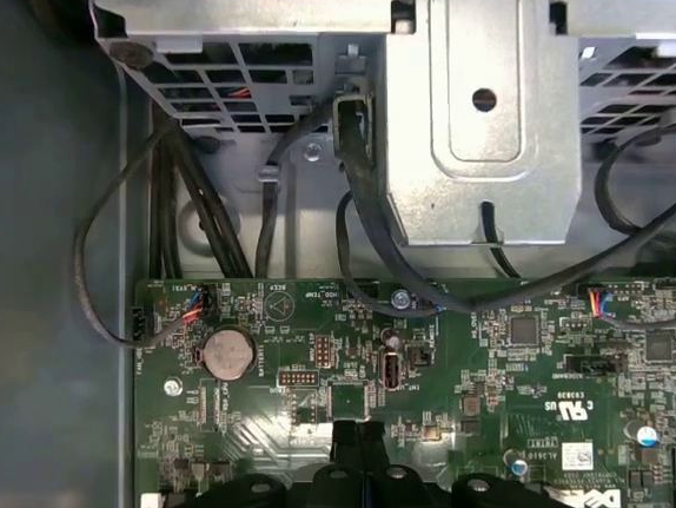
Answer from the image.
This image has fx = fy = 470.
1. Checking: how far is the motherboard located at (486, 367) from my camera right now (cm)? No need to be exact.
I'd estimate 20cm.
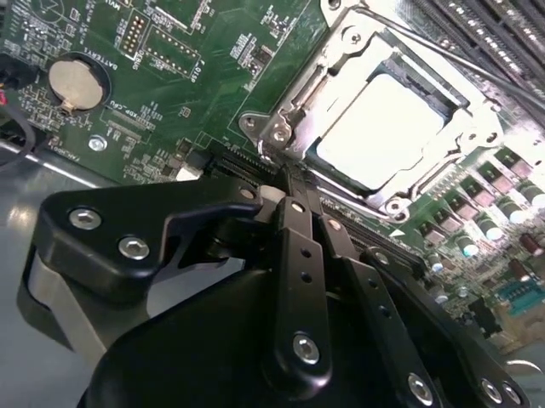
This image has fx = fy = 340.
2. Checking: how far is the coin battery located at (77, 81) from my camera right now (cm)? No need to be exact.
I'd estimate 13cm.
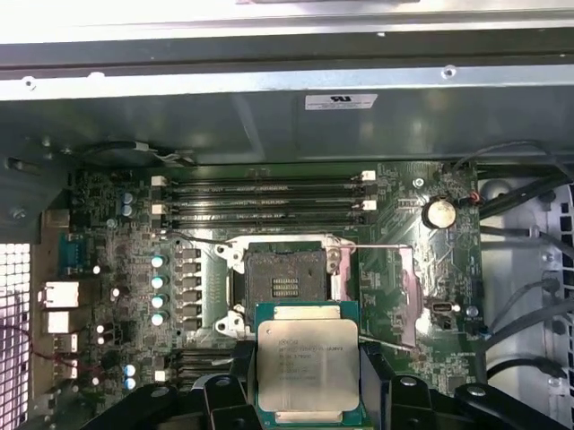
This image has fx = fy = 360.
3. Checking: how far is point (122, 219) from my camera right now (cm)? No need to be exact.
I'd estimate 27cm.
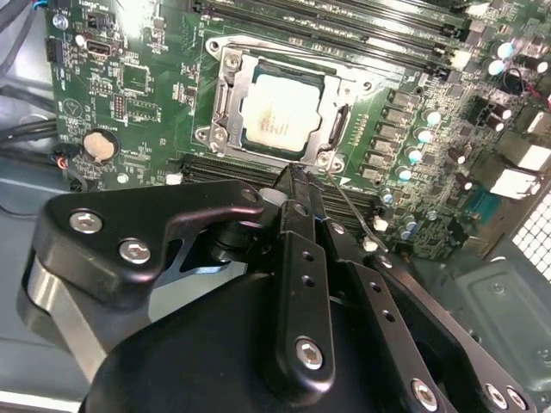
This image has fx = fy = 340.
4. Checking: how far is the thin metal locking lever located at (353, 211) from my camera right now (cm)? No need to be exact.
I'd estimate 25cm.
